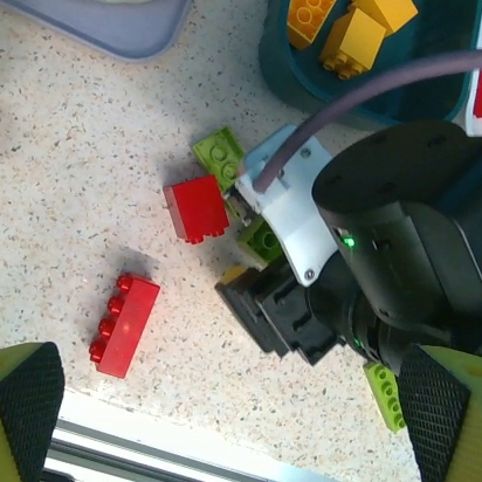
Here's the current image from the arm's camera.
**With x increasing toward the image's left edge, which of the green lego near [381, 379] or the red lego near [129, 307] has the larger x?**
The red lego

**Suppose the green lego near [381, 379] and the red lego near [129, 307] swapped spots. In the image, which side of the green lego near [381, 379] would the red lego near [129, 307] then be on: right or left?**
Right

